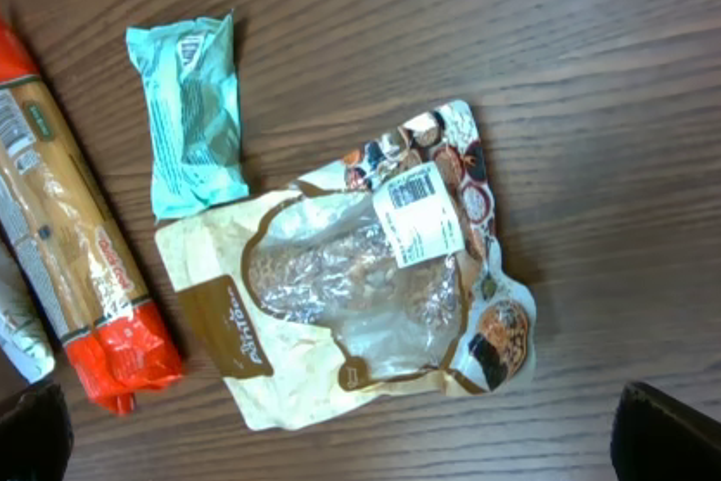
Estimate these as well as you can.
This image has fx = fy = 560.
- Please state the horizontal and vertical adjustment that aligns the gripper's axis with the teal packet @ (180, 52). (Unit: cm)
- Left: 9.5 centimetres / up: 1.7 centimetres.
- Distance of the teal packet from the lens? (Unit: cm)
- Approximately 33.2 centimetres.
